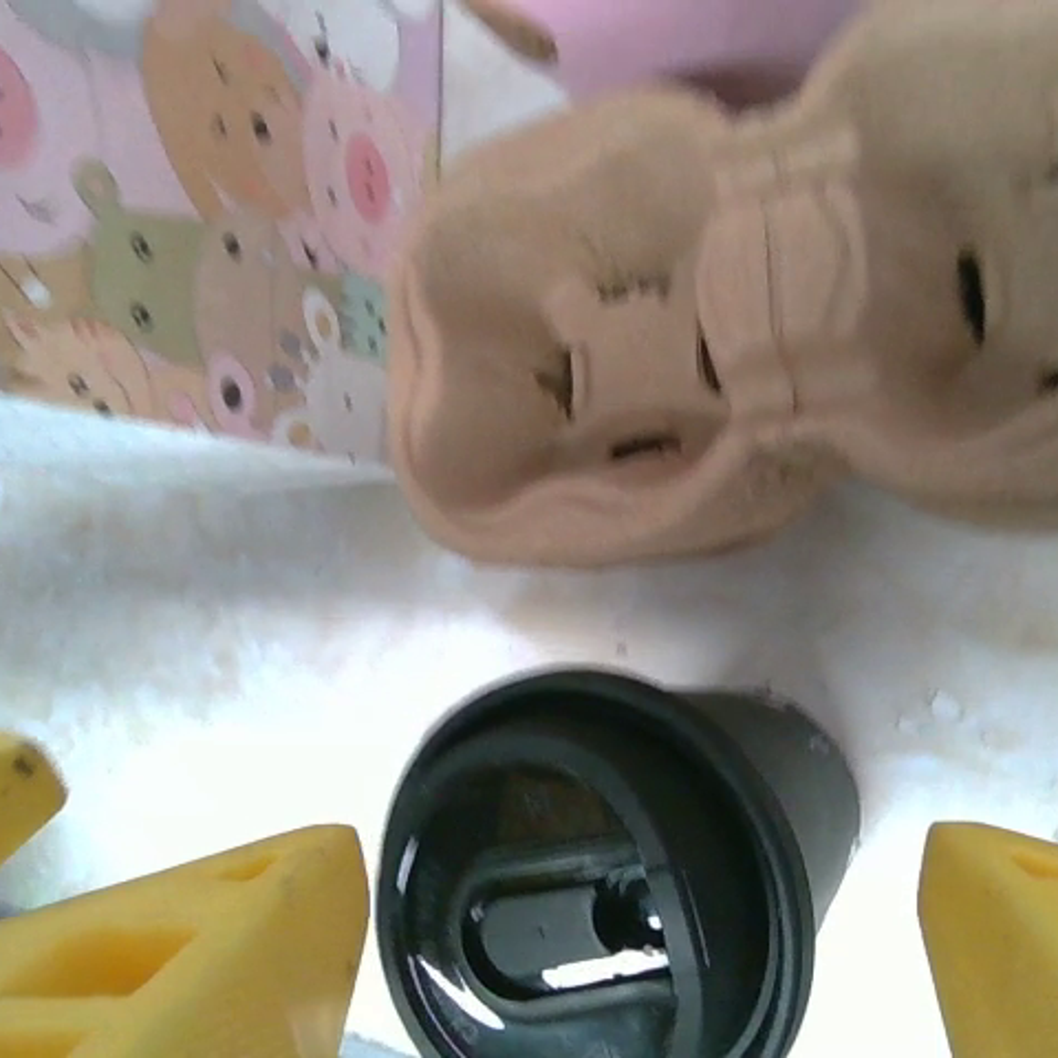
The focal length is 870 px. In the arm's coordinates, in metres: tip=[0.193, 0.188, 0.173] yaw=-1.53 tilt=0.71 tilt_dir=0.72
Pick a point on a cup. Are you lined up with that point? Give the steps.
Cup: pixel (620, 862)
Going straight down, the gripper lands at: (924, 709)
Offset right in the image ≈ -0.028 m
Offset up in the image ≈ -0.014 m
Image right, in the arm's axes = (cos(yaw), sin(yaw)) = (cos(-1.53), sin(-1.53)) = (0.041, -0.999)
Image up, in the arm's axes = (-sin(yaw), cos(yaw)) = (0.999, 0.041)
Move = offset right × image right + offset up × image up = -0.028 × (0.041, -0.999) + (-0.014) × (0.999, 0.041) = (-0.015, 0.027) m
New position = tip + move = (0.193, 0.188) + (-0.015, 0.027) = (0.178, 0.215) m
Distance to move = √((-0.015)² + 0.027²) = 0.031 m
Lined up (within 0.02 m)? 0.031 ≥ 0.02, so no
